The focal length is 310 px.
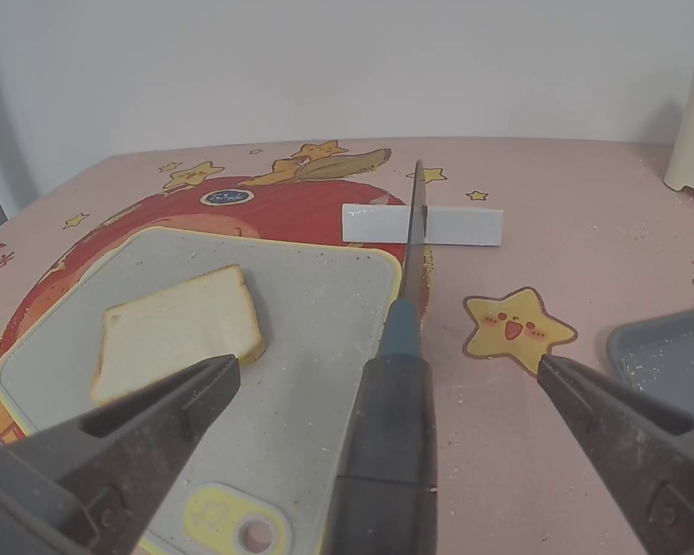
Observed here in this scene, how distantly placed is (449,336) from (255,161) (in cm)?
34.9

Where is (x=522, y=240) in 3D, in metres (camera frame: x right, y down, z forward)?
(0.129, -0.024, 0.211)

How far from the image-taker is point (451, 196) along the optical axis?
0.888ft

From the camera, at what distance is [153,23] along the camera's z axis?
0.360 meters

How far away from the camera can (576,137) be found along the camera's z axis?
344 millimetres

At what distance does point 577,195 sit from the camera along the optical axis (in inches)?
9.56

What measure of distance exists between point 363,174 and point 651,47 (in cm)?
44.4

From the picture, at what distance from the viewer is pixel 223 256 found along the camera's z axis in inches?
9.47

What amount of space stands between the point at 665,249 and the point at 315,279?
0.265m

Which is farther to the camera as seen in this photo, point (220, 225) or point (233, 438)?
point (220, 225)

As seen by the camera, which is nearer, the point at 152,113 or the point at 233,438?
the point at 233,438

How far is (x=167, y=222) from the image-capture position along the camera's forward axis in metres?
0.300

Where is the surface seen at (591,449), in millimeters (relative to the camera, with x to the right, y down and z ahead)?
(63, 50, 67)

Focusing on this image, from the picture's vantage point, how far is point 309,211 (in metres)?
0.282

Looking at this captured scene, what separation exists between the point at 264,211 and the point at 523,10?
15.38 inches

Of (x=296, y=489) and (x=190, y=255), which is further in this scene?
(x=190, y=255)

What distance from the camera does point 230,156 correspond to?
431 millimetres
